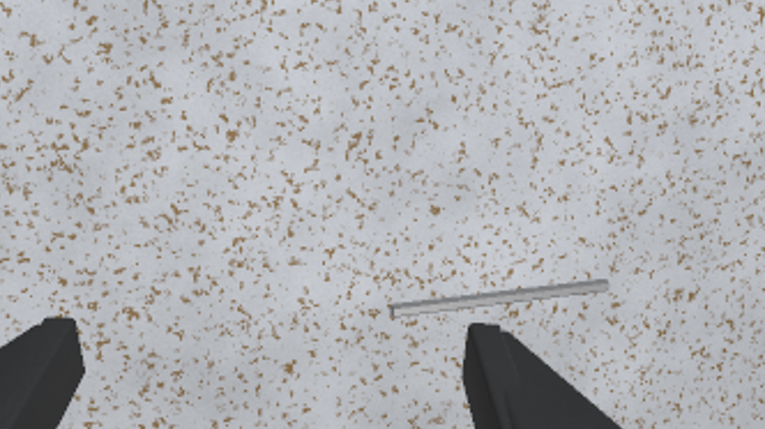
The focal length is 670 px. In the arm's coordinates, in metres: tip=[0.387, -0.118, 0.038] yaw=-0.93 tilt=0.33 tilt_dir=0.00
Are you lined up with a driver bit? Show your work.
Driver bit: pixel (498, 298)
Going straight down, the gripper lands at: (234, 232)
Error right in the picture ~ 0.094 m
Error up in the picture ~ -0.026 m
Picture right, in the arm's axes = (cos(yaw), sin(yaw)) = (cos(-0.93), sin(-0.93)) = (0.598, -0.802)
Picture up, in the arm's axes = (-sin(yaw), cos(yaw)) = (0.802, 0.598)
Move = error right * picture right + error up * picture up = 0.094 * (0.598, -0.802) + (-0.026) * (0.802, 0.598) = (0.035, -0.091) m
Goal = tip + move = (0.387, -0.118) + (0.035, -0.091) = (0.422, -0.209) m
Length of the move = sqrt(0.035**2 + (-0.091)**2) = 0.097 m
Lined up (within 0.02 m)? 0.097 >= 0.02, so no
